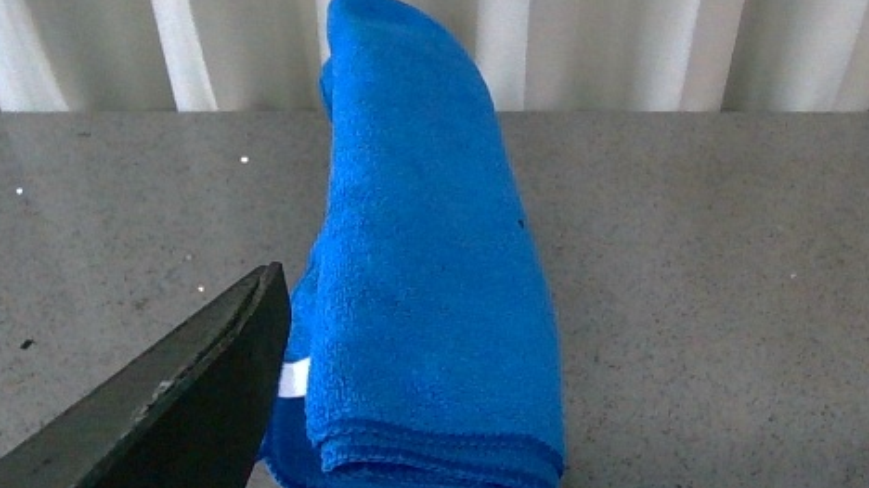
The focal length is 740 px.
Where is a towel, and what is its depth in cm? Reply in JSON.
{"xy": [424, 279], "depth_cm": 32.2}
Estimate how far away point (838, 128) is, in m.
0.723
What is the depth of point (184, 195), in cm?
58.3
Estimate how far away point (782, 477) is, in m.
0.390
